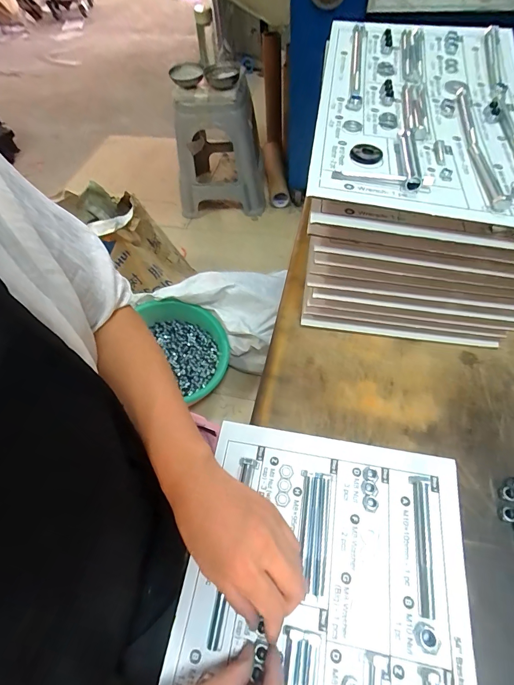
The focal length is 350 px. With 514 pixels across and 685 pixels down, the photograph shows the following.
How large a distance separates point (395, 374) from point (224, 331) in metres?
0.765

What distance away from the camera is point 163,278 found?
1144 mm

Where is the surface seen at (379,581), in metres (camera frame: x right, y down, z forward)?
(0.107, 0.209, 0.307)

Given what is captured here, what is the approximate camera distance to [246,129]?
1457 millimetres

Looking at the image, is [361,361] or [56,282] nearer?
[56,282]

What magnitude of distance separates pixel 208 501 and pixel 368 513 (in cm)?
15.9

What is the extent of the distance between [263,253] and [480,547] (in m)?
1.293

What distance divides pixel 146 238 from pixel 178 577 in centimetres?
101.4

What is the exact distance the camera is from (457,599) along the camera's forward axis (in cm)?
29.7

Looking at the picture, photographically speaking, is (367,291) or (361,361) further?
(361,361)

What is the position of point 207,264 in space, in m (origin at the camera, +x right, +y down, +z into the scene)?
(-0.219, -0.342, 1.538)

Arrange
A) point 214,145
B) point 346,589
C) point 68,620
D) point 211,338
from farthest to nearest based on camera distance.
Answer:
point 214,145 → point 211,338 → point 346,589 → point 68,620

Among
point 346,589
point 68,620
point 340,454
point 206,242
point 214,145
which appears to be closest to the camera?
point 68,620

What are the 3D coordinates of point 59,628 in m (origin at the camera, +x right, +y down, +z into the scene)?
(-0.128, 0.186, 0.228)

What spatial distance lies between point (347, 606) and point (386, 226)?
0.330 m

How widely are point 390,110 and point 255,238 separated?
117.7 centimetres

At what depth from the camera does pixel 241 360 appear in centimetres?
117.2

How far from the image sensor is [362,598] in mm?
301

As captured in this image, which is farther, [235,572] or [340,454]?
[340,454]

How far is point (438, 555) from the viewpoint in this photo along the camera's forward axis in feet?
1.029

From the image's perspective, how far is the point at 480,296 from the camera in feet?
1.208

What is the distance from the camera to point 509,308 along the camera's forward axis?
0.377m

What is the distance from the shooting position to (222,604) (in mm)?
302
